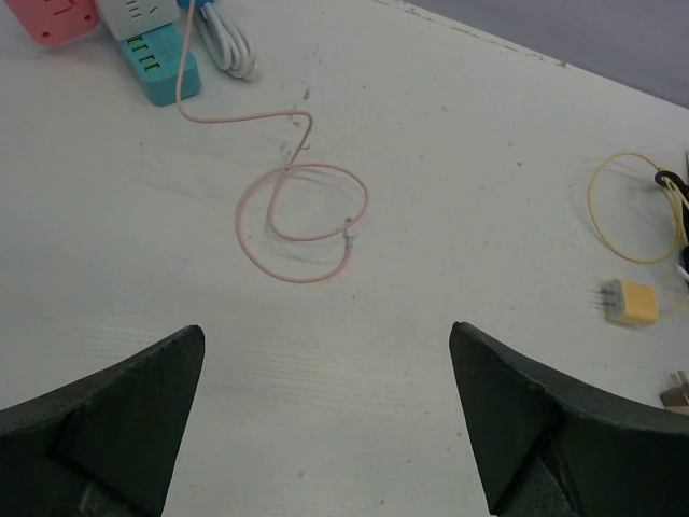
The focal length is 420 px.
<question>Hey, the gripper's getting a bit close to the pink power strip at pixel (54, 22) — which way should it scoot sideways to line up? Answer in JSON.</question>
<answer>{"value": "left"}</answer>
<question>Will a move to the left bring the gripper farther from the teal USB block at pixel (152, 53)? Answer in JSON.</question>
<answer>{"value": false}</answer>
